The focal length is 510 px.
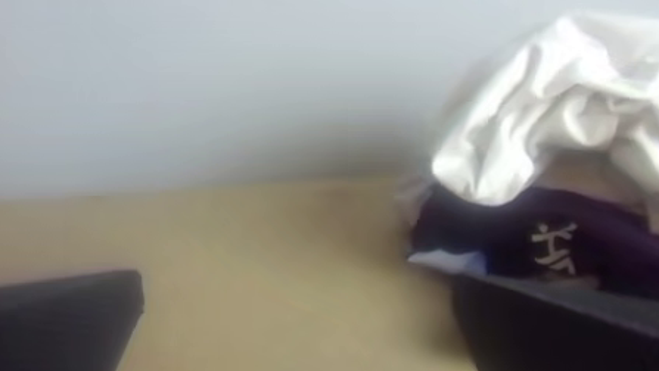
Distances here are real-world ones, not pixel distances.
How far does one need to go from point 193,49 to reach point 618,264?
1.882 ft

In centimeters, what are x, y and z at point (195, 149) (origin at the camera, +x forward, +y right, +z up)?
(70.2, -19.0, 5.1)

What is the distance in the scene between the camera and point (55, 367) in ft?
0.227

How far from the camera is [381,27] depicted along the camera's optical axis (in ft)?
2.047

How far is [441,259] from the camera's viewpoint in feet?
1.112

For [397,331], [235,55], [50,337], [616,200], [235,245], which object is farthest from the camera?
[235,55]

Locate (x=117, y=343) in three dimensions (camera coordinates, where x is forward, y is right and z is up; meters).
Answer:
(0.093, -0.042, -0.033)

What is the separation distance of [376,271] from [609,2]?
0.510 m

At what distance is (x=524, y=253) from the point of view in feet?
0.963

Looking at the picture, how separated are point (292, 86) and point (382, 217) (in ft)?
0.876

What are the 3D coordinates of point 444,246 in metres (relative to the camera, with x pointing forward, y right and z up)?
(0.339, 0.078, -0.042)

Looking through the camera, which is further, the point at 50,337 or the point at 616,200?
the point at 616,200

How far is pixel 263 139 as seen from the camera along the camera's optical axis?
0.691m

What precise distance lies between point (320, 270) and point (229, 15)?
388 millimetres

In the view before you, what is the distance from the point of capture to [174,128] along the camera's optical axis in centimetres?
69.2

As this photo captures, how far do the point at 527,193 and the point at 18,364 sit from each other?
264 millimetres

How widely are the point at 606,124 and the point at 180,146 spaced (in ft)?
1.946

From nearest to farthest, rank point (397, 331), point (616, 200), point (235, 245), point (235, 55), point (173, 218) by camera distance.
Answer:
point (616, 200) < point (397, 331) < point (235, 245) < point (173, 218) < point (235, 55)

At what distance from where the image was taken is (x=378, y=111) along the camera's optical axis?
667mm

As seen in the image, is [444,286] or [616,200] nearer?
[616,200]

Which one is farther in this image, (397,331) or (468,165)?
(397,331)

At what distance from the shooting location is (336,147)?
27.17 inches

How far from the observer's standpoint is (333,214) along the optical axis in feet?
1.610
